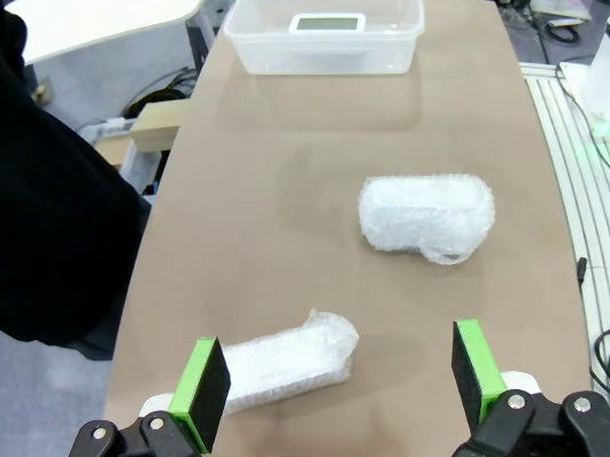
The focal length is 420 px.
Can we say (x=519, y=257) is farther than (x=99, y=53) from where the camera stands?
No

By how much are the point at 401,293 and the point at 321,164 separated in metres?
0.222

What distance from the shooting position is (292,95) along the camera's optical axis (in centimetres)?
67.6

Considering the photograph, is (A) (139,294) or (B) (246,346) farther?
(A) (139,294)

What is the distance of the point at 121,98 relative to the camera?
2.194 metres

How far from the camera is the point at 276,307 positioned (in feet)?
1.649

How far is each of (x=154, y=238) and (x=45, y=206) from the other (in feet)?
0.595

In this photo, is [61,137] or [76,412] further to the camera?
[76,412]

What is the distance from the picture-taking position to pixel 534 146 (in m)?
0.569

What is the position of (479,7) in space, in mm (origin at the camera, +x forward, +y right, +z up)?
(757, 370, 479)

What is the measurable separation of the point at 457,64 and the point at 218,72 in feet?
1.441

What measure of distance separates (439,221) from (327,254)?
0.152 m

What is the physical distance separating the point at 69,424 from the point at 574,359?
1.741 meters

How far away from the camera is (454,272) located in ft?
1.616

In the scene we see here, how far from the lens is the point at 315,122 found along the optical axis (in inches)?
25.22

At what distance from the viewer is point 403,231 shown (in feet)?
1.509

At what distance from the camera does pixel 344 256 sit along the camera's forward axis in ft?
1.715

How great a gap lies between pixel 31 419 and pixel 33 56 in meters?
1.451

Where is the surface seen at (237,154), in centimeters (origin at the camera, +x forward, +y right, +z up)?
(62.9, -10.5, 11.3)

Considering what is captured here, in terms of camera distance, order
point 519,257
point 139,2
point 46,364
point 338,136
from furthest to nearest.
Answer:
point 46,364
point 139,2
point 338,136
point 519,257

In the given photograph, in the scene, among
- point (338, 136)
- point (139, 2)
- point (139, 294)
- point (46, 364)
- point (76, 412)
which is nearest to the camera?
point (139, 294)

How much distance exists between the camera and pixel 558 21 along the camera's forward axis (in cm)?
193.5

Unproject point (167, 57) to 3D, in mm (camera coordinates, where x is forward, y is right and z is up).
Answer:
(2306, -851, 1029)
